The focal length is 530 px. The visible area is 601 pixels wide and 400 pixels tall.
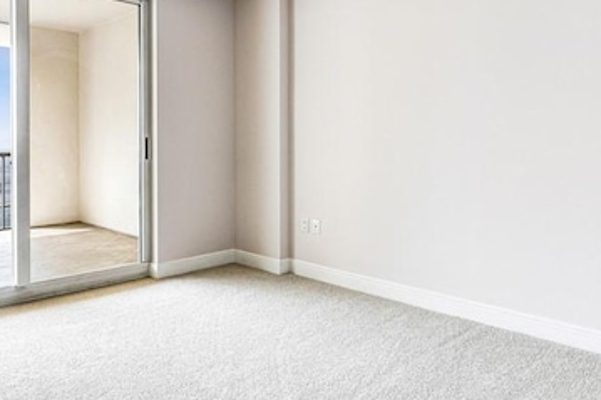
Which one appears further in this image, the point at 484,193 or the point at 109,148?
the point at 109,148

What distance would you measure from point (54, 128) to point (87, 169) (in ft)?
1.38

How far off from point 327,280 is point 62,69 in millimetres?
2638

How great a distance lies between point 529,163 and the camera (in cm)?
325

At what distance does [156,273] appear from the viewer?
4.33 meters

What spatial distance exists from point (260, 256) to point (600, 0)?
307 centimetres

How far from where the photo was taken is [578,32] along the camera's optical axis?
3.01 m

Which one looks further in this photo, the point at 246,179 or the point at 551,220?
the point at 246,179

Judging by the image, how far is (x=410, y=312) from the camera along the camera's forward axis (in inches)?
144

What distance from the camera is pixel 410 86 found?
147 inches

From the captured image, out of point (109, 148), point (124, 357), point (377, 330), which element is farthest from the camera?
point (109, 148)

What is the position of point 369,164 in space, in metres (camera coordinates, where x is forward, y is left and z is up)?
(4.03, -0.50, 0.27)

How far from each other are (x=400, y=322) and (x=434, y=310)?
366mm

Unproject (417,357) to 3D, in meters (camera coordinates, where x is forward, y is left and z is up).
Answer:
(2.92, -0.60, -0.83)

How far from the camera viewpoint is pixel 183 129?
14.5 ft

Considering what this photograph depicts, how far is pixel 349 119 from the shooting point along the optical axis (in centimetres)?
412

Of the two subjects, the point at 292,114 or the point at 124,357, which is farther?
the point at 292,114

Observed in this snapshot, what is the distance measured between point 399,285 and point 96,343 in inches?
83.0

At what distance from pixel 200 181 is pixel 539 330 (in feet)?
9.15

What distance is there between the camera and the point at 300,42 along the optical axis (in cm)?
439

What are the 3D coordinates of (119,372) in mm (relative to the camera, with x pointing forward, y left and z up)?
(2572, 898, -848)

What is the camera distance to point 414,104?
12.2 feet

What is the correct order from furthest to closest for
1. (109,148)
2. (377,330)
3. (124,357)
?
(109,148)
(377,330)
(124,357)
